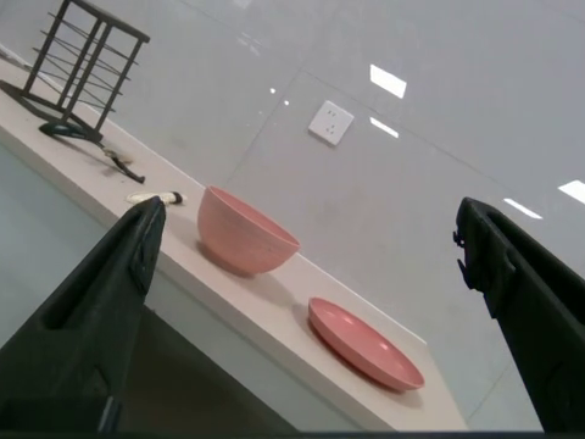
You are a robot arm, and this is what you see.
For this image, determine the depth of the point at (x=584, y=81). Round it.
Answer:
About 0.85 meters.
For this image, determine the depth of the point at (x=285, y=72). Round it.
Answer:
About 1.01 meters.
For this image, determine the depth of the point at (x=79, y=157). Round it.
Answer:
About 0.55 meters.
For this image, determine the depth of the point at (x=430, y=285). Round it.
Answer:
About 0.92 meters.
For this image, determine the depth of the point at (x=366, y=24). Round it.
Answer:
About 0.96 meters.
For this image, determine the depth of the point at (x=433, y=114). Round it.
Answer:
About 0.92 meters.
